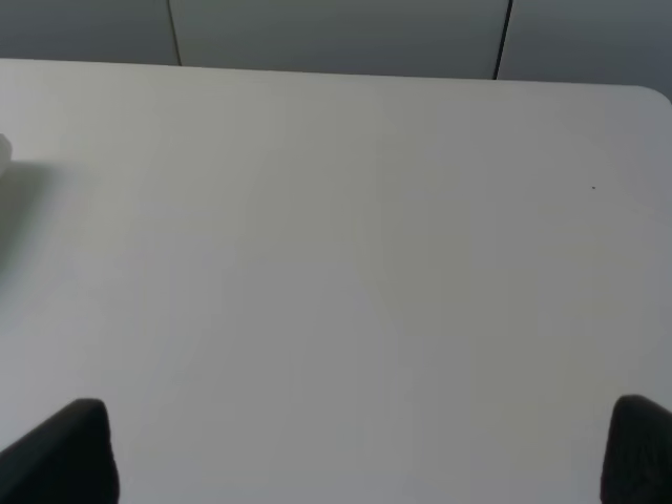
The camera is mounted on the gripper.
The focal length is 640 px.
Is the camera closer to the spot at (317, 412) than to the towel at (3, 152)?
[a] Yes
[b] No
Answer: a
